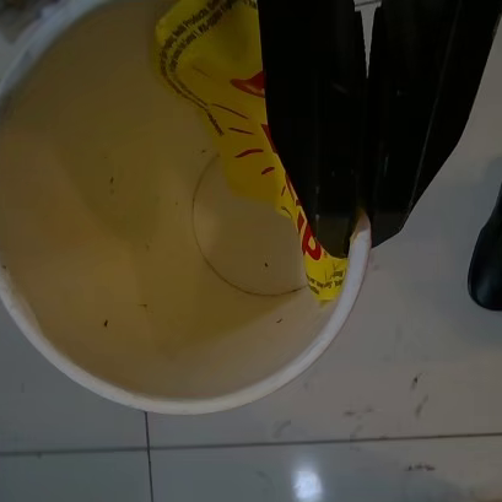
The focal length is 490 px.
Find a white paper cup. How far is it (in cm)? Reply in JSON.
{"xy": [96, 160], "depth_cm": 12.5}
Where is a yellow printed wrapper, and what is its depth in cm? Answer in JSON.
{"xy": [208, 37], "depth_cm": 9.3}
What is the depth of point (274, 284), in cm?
16.6
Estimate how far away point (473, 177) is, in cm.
59.2
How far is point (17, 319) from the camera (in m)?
0.102
